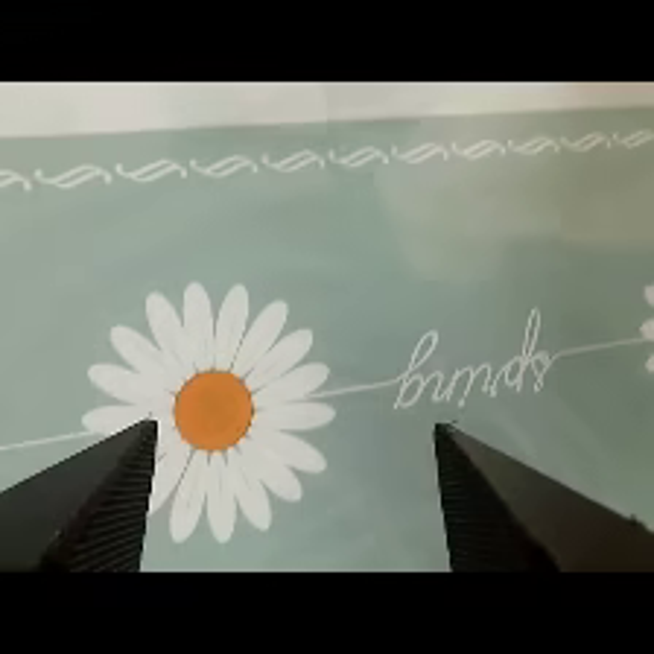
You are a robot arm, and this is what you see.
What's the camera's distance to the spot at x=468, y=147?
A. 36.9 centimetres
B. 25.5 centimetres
A
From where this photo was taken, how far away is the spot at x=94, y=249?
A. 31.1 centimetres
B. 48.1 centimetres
A
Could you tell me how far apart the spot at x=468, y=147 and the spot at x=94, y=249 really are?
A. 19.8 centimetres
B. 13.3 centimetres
A
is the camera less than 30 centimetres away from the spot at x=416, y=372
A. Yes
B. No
B
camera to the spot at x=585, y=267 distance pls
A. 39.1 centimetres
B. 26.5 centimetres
A
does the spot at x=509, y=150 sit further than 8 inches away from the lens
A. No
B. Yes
B
